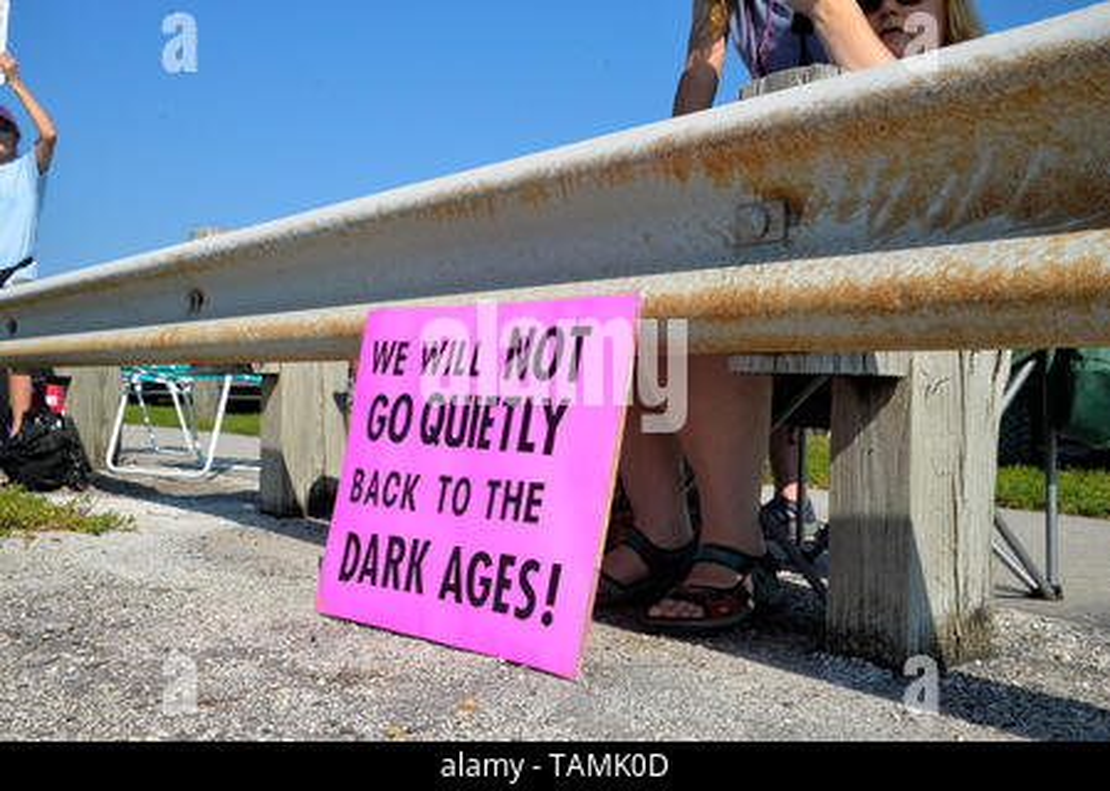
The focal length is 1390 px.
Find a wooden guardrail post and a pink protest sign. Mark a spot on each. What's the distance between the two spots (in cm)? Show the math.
Wooden guardrail post: pixel (915, 510), depth ~ 190.7 cm
Pink protest sign: pixel (480, 473), depth ~ 189.0 cm
Difference across the image ~ 59.7 cm
Depth difference = 190.7 - 189.0 = 1.7 cm
Total distance = sqrt(difference across the image**2 + depth difference**2) = sqrt(59.7**2 + 1.7**2) = 59.7 cm
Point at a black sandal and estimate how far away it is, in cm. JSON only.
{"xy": [723, 599], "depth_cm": 201.7}
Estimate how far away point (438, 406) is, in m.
1.985
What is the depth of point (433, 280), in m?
2.122
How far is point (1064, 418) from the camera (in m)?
2.494
